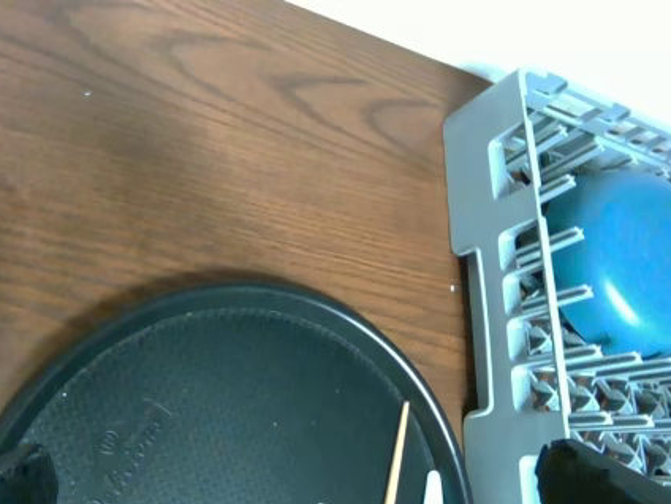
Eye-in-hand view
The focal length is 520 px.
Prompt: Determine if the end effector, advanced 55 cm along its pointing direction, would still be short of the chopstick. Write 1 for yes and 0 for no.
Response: 0

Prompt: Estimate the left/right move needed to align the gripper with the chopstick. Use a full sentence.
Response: Taken left-right from the claw, the chopstick is located 8 cm to the right.

